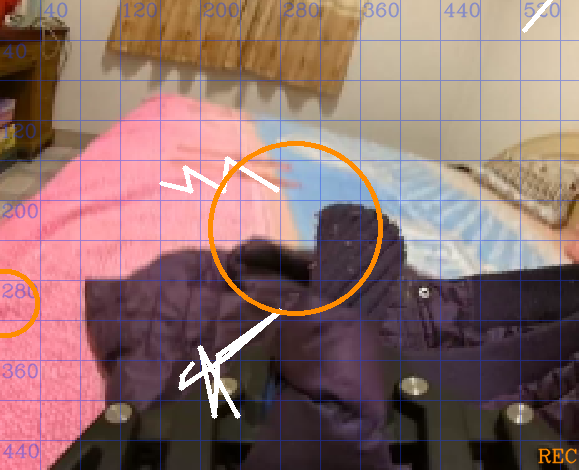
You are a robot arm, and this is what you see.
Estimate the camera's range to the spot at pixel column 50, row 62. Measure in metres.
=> 1.45 metres.
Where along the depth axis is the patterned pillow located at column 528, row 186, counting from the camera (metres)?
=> 1.39 metres.
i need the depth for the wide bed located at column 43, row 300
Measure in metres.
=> 0.27 metres.
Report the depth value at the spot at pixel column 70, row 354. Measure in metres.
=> 0.23 metres.
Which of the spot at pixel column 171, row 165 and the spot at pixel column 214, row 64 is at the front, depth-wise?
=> The spot at pixel column 171, row 165.
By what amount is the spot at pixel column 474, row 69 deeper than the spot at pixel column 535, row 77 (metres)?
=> 0.51 metres.
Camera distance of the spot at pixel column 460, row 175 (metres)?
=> 1.51 metres.
